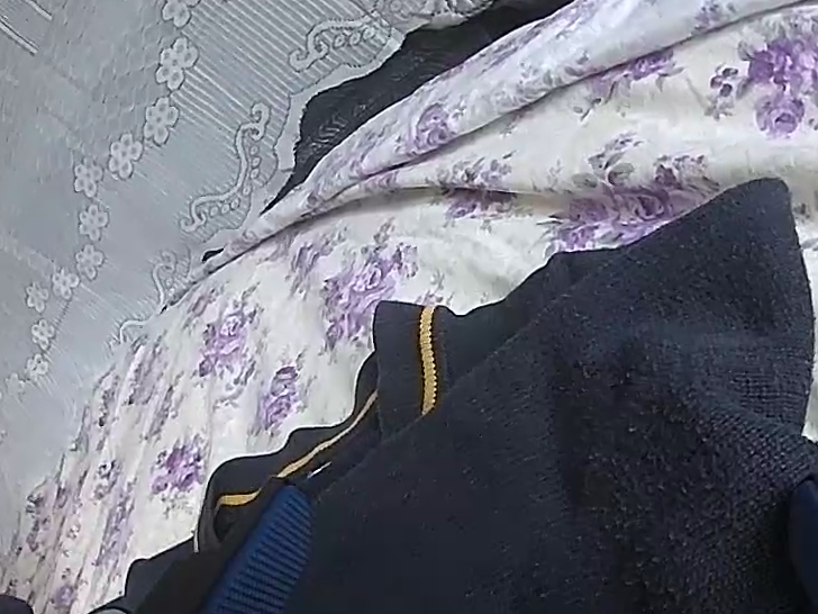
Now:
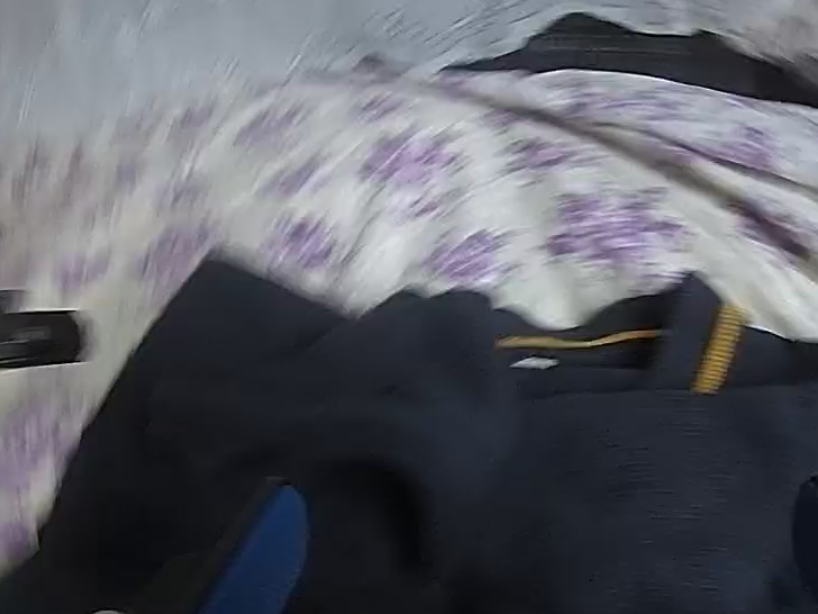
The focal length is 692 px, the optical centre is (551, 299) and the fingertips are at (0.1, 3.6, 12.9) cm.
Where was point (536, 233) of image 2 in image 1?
[318, 337]
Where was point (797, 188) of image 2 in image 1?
[481, 134]
